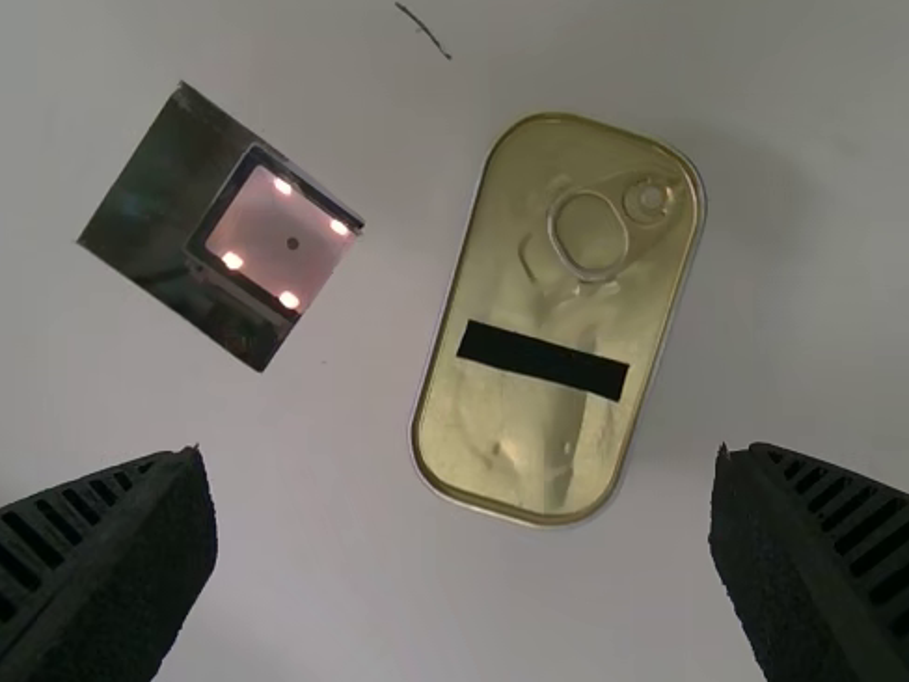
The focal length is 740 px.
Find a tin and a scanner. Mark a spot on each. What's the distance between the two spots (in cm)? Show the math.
Tin: at (561, 319), depth: about 18.3 cm
Scanner: at (272, 235), depth: about 22.7 cm
Gap across the image: about 9.3 cm
Depth gap = 22.7 - 18.3 = 4.4 cm
Straight-line distance = sqrt(gap across the image^2 + depth gap^2) = sqrt(9.3^2 + 4.4^2) = 10.3 cm
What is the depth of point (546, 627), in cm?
24.4
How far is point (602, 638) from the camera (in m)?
0.24
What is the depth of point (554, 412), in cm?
18.5
